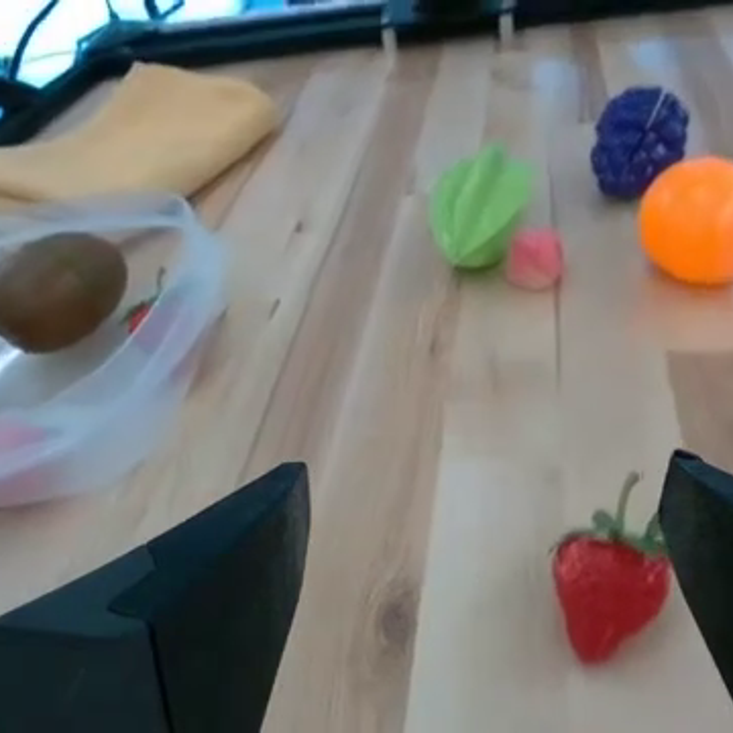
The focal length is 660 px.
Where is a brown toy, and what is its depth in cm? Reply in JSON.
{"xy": [53, 288], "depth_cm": 29.3}
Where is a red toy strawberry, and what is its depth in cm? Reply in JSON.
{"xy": [609, 560], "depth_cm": 17.6}
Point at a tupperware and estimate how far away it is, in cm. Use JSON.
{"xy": [80, 404], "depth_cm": 22.3}
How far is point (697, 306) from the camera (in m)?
0.288
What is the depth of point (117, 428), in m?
0.241
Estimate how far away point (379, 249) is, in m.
0.359
